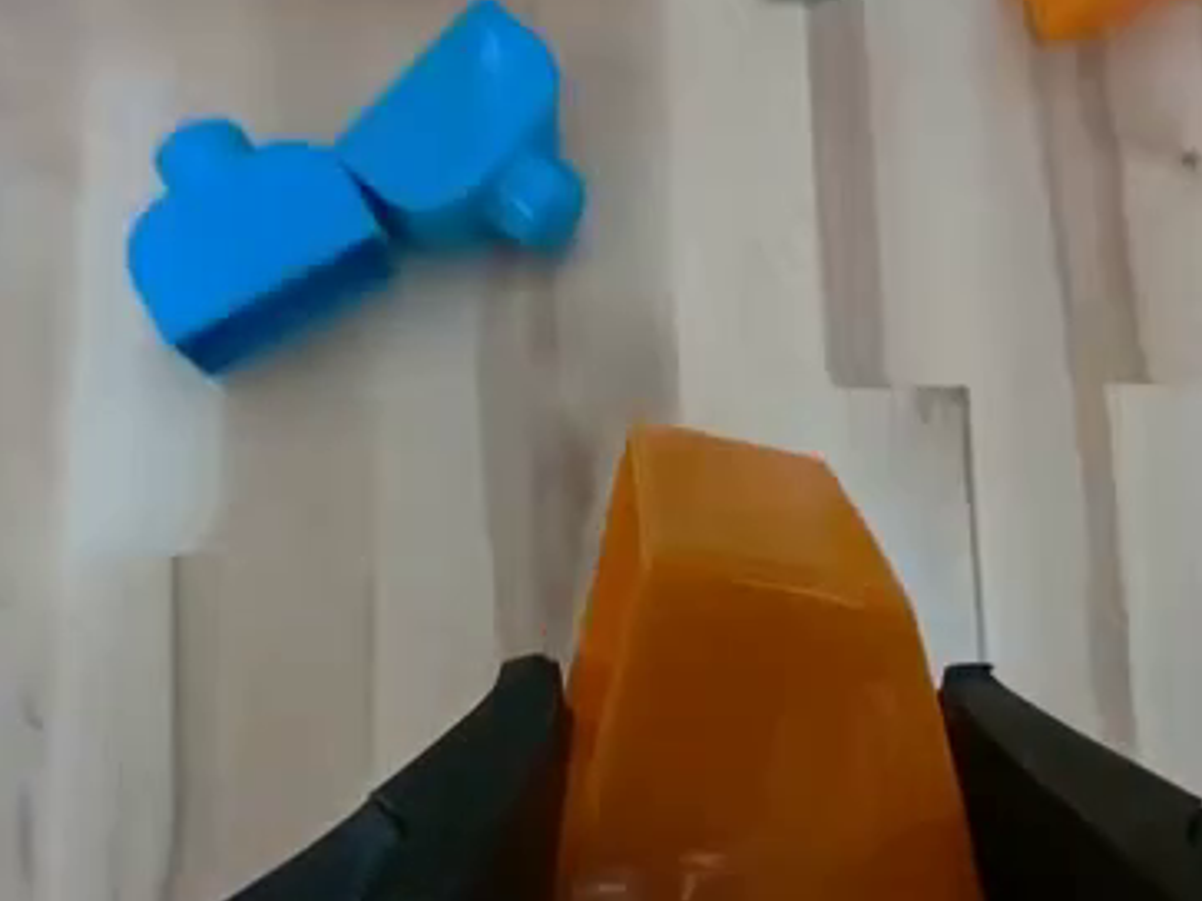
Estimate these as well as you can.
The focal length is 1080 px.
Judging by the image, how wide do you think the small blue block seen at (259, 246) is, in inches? ~2.4 inches
